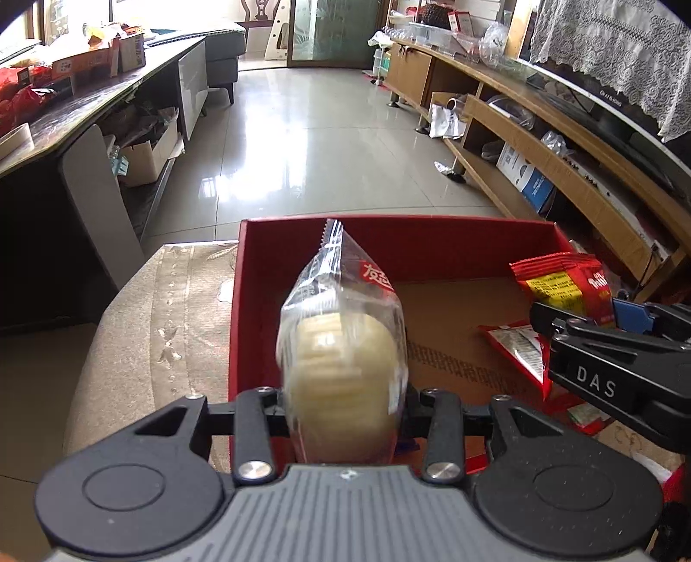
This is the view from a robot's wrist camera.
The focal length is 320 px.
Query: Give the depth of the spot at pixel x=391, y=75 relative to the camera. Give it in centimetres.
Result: Roughly 126 cm.
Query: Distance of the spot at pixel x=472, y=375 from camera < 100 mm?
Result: No.
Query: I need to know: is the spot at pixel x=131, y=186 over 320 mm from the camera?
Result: Yes.
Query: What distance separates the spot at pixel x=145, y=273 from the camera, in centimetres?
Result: Somewhere near 25 cm.
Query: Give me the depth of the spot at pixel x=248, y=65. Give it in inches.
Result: The depth is 76 in.
